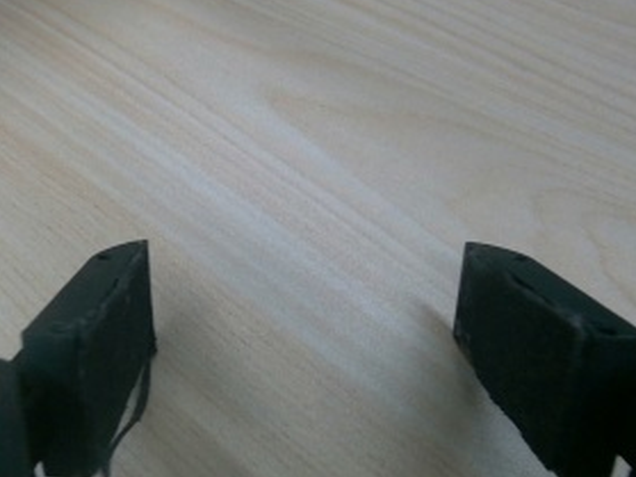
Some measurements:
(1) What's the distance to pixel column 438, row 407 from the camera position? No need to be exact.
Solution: It's roughly 10 cm from the lens.
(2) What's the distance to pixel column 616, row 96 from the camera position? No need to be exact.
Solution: It's roughly 16 cm from the lens.
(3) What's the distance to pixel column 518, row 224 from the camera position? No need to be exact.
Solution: It's roughly 13 cm from the lens.
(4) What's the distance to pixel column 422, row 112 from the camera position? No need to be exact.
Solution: It's roughly 15 cm from the lens.
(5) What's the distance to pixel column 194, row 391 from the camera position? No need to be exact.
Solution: It's roughly 10 cm from the lens.
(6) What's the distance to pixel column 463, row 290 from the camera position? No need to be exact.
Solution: It's roughly 9 cm from the lens.
